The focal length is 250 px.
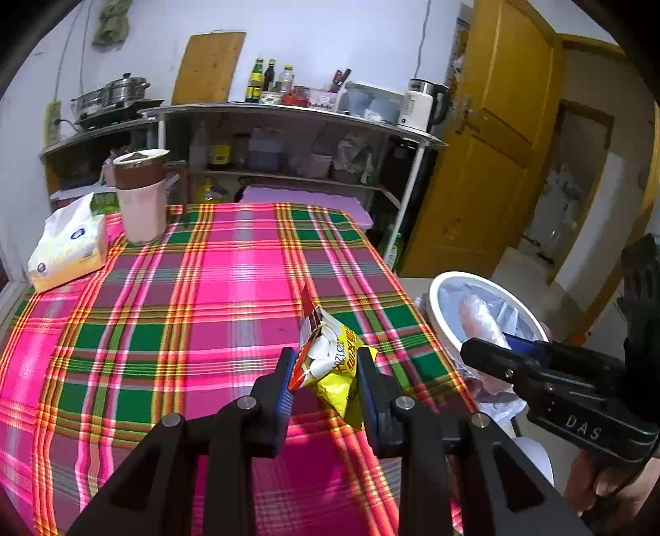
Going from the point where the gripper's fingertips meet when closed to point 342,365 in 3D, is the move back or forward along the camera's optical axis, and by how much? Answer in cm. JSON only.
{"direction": "back", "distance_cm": 2.6}

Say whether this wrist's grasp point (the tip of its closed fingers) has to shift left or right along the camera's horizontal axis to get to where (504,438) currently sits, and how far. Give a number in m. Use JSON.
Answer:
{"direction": "right", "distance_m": 0.052}

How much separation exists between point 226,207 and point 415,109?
80.6 cm

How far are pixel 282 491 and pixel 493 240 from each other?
165.2cm

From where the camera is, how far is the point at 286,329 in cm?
25.3

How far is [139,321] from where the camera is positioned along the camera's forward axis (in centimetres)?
21.3

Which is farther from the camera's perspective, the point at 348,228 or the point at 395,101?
the point at 395,101

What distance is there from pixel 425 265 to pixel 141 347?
132.6cm

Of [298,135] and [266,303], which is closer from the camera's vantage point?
[266,303]

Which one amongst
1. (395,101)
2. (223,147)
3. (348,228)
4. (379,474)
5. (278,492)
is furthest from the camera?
(223,147)

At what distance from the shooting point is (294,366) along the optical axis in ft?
0.33

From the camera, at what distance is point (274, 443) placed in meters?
0.07

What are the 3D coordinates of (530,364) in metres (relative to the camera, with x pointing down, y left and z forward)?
(0.040, -0.107, 0.097)

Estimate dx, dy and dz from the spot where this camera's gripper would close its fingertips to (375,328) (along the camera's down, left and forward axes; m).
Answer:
(0.010, -0.054, 0.147)

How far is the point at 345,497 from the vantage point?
0.445 feet

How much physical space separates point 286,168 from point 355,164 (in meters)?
0.34

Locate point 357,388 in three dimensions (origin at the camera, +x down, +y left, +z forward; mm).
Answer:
(46, -13, 109)

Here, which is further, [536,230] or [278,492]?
[536,230]

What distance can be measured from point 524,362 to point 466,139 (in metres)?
1.16

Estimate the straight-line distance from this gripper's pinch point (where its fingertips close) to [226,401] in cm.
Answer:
11.1

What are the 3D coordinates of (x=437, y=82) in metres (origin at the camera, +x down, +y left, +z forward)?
(-0.856, -0.455, 0.720)

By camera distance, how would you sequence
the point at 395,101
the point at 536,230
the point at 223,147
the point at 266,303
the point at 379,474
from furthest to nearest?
the point at 536,230 → the point at 223,147 → the point at 395,101 → the point at 266,303 → the point at 379,474

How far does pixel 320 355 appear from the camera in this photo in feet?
0.33

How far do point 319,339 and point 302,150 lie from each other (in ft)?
4.22

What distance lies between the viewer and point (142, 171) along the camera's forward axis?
250mm

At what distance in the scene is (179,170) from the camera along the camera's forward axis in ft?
0.97

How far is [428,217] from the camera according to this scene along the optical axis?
3.605ft
